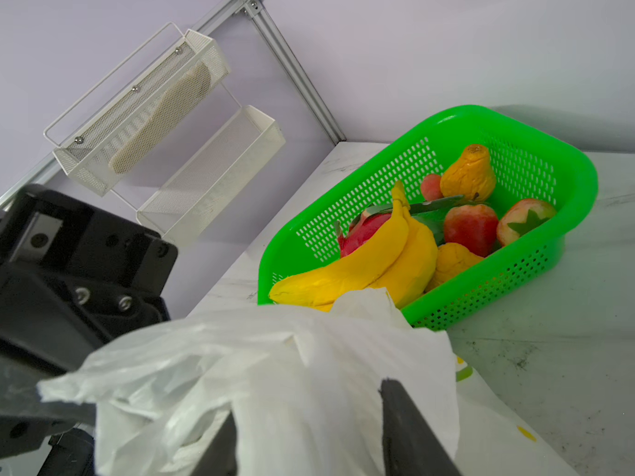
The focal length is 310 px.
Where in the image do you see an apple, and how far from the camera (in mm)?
(469, 227), 354 mm

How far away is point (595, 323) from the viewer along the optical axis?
27.6 centimetres

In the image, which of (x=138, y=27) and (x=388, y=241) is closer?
(x=388, y=241)

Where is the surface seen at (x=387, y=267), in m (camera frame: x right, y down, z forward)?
(0.069, 0.026, 0.312)

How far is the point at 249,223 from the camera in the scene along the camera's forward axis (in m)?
0.817

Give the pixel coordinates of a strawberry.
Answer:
(525, 222)

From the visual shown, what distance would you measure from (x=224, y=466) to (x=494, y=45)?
1.584 feet

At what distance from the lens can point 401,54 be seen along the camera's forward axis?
19.65 inches

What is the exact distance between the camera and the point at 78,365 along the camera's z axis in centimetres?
10.8

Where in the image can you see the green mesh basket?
(554, 162)

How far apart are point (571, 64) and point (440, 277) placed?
0.892 feet

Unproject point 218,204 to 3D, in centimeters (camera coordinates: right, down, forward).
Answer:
(-20.1, -6.6, 63.1)

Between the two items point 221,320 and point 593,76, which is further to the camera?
point 593,76

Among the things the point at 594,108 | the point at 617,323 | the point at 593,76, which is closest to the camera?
the point at 617,323

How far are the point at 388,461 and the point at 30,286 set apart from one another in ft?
0.427

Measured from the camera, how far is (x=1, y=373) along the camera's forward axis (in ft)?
0.352

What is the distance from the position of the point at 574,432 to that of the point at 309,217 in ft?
1.218

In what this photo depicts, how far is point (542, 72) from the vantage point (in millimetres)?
364

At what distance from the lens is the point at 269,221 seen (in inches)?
33.15

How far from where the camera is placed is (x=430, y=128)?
0.440 metres
